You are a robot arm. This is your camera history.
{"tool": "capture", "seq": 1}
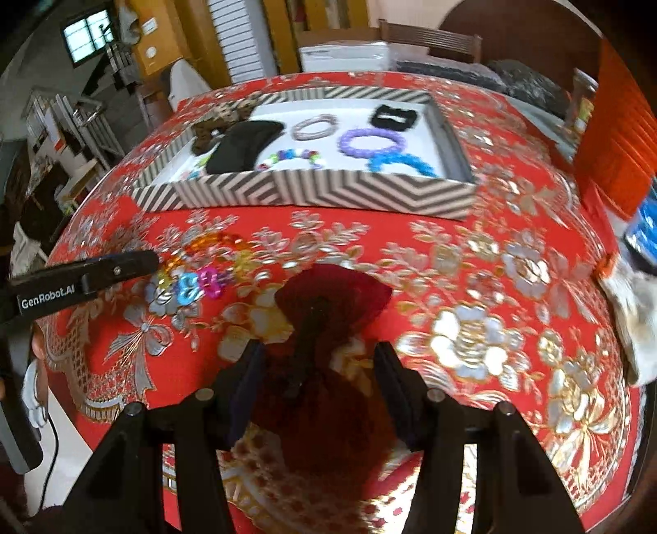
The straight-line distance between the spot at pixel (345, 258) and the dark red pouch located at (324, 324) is 5 centimeters.
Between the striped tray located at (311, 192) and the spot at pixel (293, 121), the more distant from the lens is the spot at pixel (293, 121).
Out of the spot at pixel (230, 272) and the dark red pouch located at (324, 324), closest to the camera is the dark red pouch located at (324, 324).
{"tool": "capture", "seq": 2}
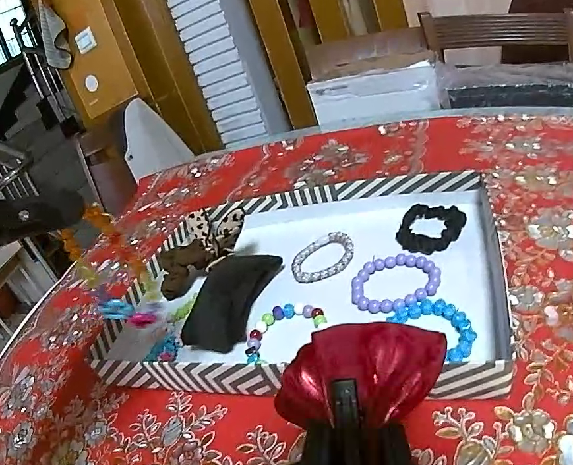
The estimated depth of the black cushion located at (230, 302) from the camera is 31 centimeters.
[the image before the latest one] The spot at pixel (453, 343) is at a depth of 12 centimeters.
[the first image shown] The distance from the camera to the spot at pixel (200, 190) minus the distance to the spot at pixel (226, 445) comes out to 13 centimeters.
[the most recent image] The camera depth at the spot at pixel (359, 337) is 13 centimeters.
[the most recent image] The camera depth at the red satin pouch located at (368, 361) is 12 centimeters.
